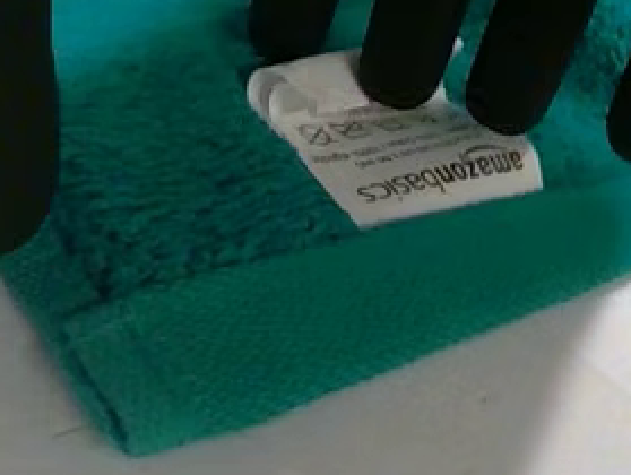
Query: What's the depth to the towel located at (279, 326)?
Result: It's roughly 11.8 centimeters from the lens.
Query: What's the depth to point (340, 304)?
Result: It's roughly 12.5 centimeters from the lens.
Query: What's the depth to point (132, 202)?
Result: It's roughly 12.4 centimeters from the lens.
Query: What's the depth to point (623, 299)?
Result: It's roughly 15.6 centimeters from the lens.
